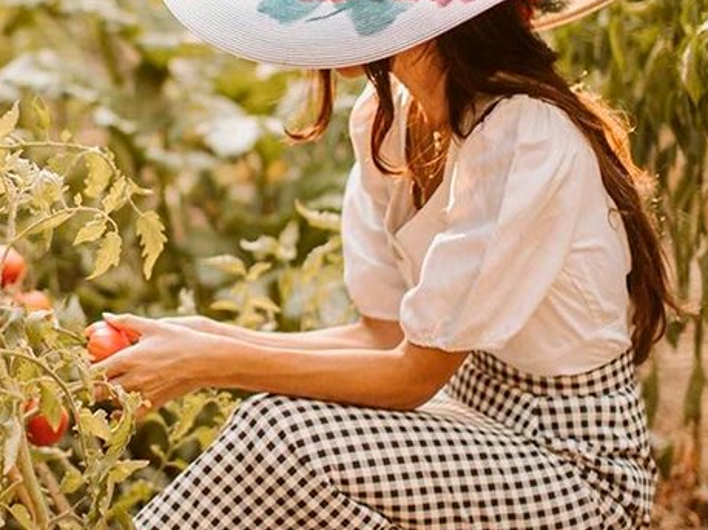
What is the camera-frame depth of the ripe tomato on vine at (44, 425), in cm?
156.2
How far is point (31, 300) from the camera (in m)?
1.68
